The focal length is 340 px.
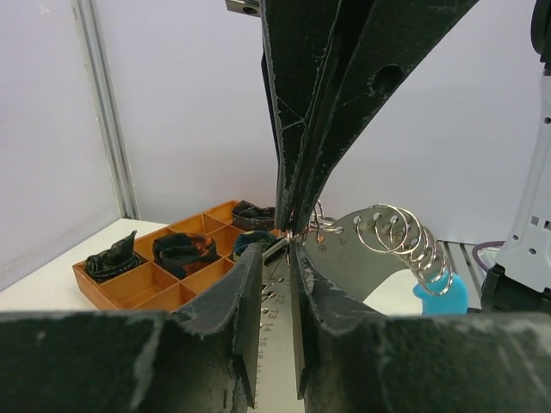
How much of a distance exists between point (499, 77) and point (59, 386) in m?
0.677

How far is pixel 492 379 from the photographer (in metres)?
0.030

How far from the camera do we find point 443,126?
59.3 cm

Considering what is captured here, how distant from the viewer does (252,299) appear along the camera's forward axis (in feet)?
0.295

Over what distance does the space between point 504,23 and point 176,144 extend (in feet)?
2.111

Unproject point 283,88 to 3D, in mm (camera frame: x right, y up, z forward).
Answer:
(1, 34, 97)

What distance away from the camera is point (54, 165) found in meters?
0.653

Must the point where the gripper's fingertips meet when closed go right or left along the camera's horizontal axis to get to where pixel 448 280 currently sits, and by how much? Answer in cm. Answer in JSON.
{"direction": "right", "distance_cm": 8.5}

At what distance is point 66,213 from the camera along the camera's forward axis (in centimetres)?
68.9

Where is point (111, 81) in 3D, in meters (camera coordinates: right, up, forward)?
(-0.372, 0.274, 0.732)

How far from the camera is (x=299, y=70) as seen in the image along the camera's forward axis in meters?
0.093

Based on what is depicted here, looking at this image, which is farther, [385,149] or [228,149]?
[228,149]

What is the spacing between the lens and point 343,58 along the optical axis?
0.290ft

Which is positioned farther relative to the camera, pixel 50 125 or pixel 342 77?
pixel 50 125

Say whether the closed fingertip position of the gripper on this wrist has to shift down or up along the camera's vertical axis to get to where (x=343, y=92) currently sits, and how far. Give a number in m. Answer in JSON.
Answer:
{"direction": "up", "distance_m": 0.051}

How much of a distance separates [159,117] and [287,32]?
721 millimetres

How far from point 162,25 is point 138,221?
0.425 metres

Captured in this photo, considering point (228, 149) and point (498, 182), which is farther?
point (228, 149)

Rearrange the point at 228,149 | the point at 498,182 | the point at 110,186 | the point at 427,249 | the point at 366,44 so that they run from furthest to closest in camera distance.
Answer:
the point at 110,186, the point at 228,149, the point at 498,182, the point at 427,249, the point at 366,44

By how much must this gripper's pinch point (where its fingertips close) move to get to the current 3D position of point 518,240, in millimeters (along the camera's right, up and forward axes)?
(226, -13, 162)

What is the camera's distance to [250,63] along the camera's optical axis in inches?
25.19

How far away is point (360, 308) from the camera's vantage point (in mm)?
78

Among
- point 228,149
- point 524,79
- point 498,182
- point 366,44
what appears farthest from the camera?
point 228,149

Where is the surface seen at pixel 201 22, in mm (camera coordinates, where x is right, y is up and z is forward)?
(-152, 349, 635)

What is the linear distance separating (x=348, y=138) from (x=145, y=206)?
2.700 ft

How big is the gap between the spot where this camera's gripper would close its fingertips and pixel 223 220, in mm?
597

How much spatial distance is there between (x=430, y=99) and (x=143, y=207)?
0.692m
